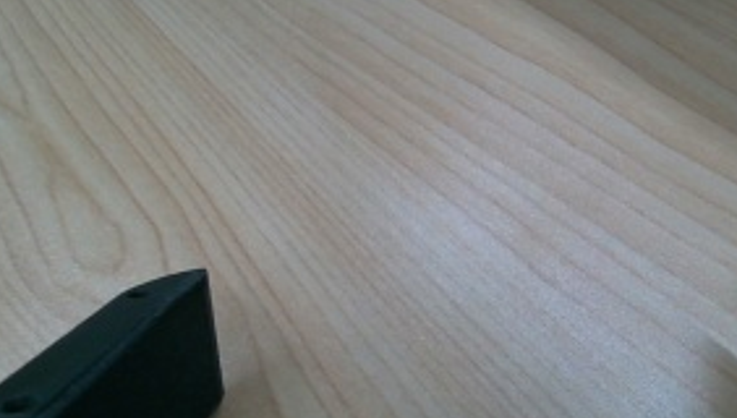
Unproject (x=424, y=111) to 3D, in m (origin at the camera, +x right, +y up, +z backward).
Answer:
(0.016, 0.027, -0.160)

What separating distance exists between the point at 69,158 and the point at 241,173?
4.6 cm

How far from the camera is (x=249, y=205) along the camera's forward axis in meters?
0.146

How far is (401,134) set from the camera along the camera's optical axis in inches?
6.12

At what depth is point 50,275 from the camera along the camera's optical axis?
0.139 metres

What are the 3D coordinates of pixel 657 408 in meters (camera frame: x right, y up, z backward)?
(0.059, -0.041, -0.107)

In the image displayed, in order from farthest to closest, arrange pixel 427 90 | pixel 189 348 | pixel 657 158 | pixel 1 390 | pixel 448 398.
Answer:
pixel 427 90, pixel 657 158, pixel 448 398, pixel 189 348, pixel 1 390

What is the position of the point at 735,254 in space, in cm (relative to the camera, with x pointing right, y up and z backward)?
(8.8, -1.1, -12.5)

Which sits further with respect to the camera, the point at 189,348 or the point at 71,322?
the point at 71,322

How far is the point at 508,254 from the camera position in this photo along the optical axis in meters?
0.131

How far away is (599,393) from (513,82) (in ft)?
0.301

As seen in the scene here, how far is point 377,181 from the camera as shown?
0.147 metres

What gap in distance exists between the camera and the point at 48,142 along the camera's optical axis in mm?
164

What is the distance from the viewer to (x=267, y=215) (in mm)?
144

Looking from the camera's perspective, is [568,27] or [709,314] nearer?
[709,314]

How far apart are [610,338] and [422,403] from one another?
0.142 feet

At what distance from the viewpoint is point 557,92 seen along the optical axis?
0.160m

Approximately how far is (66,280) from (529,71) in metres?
0.132

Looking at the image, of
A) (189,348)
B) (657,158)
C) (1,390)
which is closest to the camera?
(1,390)

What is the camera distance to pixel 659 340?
0.379 feet

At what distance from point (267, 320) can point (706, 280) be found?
10.1 cm

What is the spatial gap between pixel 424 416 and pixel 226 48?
12.5cm

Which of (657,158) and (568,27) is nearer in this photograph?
(657,158)
